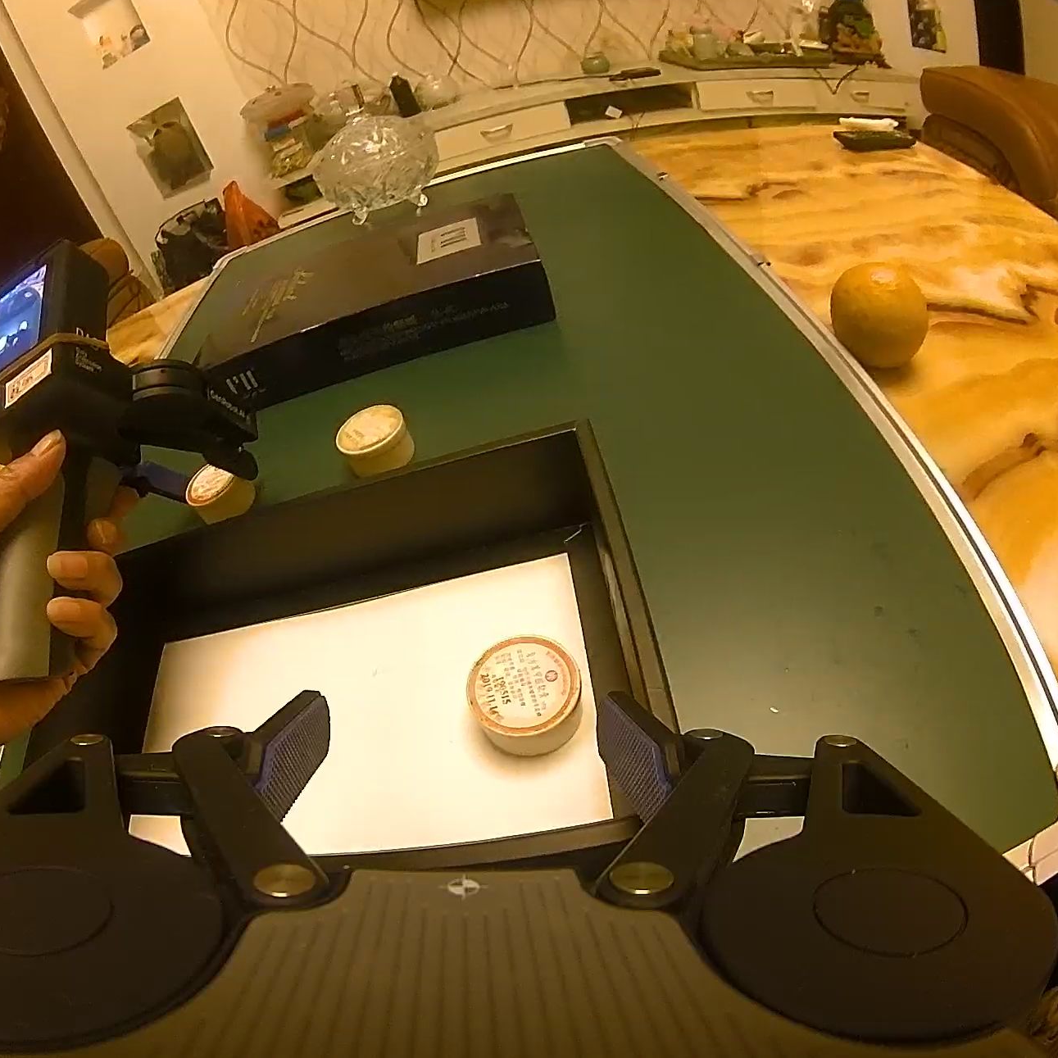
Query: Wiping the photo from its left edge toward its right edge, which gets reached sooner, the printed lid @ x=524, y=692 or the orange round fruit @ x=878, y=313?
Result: the printed lid
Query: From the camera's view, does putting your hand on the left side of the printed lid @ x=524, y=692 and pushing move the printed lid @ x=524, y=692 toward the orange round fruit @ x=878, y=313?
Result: yes
